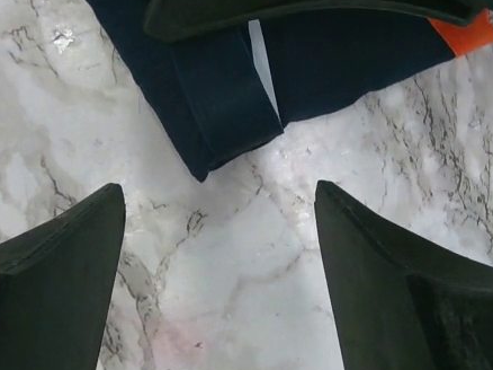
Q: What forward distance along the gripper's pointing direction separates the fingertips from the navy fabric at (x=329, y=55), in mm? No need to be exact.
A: 70 millimeters
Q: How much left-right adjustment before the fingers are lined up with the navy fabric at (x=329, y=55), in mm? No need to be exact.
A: Right 48 millimeters
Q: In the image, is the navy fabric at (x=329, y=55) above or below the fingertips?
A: Above
